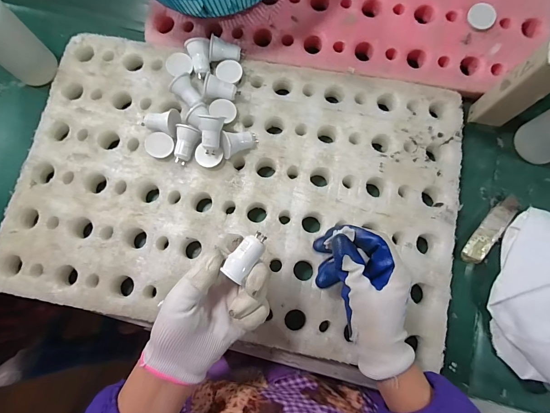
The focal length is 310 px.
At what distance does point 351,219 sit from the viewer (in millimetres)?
386

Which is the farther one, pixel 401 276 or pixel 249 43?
pixel 249 43

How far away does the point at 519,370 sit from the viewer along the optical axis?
0.375 metres

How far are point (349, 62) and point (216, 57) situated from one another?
0.596 feet

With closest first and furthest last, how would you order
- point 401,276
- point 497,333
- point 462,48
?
point 401,276 < point 497,333 < point 462,48

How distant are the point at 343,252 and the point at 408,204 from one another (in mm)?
151

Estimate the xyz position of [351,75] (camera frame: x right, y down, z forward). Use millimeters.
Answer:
(104, -177, 435)

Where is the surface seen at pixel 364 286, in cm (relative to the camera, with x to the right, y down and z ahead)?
(8.4, 7.5, 28.9)

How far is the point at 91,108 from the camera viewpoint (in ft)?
1.395

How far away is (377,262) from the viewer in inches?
11.73

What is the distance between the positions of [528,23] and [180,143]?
1.601 ft

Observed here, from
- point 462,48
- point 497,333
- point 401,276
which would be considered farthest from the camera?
point 462,48

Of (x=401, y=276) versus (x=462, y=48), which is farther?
(x=462, y=48)

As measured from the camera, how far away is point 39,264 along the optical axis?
369 millimetres

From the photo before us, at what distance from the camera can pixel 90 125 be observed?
41.8 centimetres

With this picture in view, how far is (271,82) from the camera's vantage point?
43.6cm

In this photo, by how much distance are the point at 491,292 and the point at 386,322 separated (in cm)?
20.4

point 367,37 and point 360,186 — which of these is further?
point 367,37

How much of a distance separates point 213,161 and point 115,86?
183mm

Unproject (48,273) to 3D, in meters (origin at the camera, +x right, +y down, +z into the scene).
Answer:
(-0.275, 0.082, 0.367)

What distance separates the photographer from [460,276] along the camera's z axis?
0.410 meters

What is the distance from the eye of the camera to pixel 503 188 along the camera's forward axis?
43.3 cm

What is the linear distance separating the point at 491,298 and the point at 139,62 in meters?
0.566
